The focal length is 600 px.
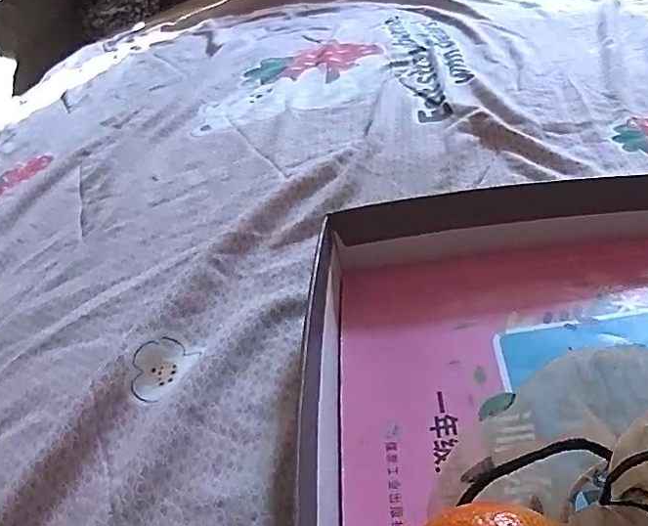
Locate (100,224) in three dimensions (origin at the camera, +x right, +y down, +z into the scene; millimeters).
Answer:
(-139, -29, 357)

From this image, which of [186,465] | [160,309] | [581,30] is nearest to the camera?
[186,465]

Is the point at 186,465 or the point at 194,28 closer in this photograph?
the point at 186,465

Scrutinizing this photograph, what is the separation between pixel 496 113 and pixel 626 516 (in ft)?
1.008

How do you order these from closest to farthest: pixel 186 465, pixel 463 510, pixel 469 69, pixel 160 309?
pixel 463 510 → pixel 186 465 → pixel 160 309 → pixel 469 69

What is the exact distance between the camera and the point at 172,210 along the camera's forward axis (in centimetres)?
34.4

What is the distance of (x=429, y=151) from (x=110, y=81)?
16.66 inches

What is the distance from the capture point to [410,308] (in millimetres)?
236

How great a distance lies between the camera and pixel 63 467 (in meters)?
0.202

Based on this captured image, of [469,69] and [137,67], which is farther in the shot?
[137,67]

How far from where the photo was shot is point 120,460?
20.1cm

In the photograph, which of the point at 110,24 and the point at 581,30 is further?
the point at 110,24

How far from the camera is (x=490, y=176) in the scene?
31.4 centimetres

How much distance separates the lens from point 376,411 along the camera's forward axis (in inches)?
7.77

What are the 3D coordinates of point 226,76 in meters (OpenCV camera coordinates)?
(-0.093, -0.166, 0.519)

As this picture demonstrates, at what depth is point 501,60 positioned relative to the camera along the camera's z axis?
0.444 meters

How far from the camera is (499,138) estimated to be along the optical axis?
339mm

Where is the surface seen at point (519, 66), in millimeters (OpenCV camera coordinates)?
(138, -155, 429)

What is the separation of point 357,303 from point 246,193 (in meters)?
0.126

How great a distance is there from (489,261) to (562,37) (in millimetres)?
333

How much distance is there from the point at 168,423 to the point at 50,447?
5.1cm

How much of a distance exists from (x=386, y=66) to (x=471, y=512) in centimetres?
41.3

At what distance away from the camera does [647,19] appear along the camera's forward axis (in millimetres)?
498
